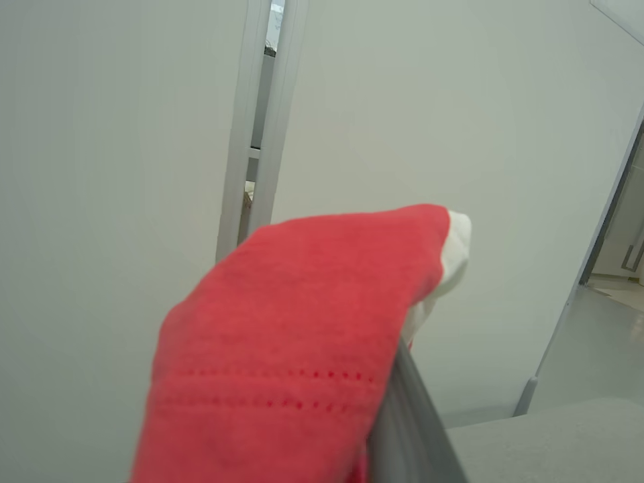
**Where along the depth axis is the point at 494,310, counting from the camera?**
About 90.2 centimetres.

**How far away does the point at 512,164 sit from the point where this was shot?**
About 76.9 centimetres.

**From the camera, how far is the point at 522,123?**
About 74.3 centimetres.

